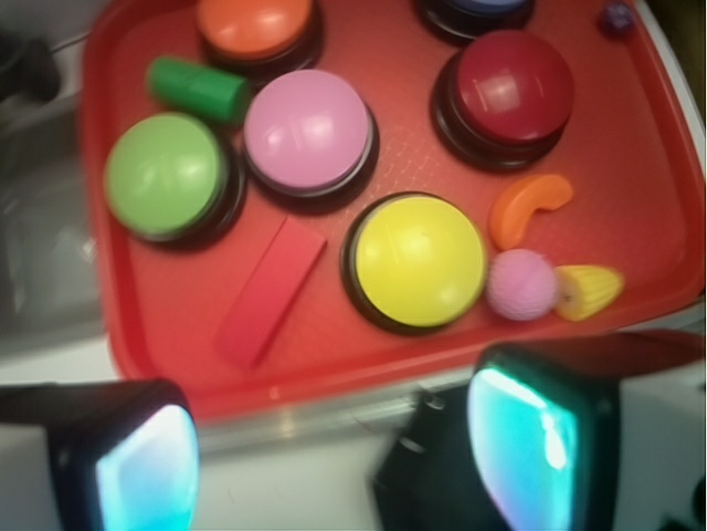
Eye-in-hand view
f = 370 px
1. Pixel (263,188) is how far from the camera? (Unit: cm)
~26 cm
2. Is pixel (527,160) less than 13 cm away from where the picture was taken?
No
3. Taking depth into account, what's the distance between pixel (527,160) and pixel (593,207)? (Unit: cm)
~6 cm
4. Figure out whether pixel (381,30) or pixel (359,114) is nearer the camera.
Pixel (359,114)
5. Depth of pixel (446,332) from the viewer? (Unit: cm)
~25 cm
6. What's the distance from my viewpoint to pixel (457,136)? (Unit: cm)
~24 cm
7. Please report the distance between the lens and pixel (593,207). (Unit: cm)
~25 cm
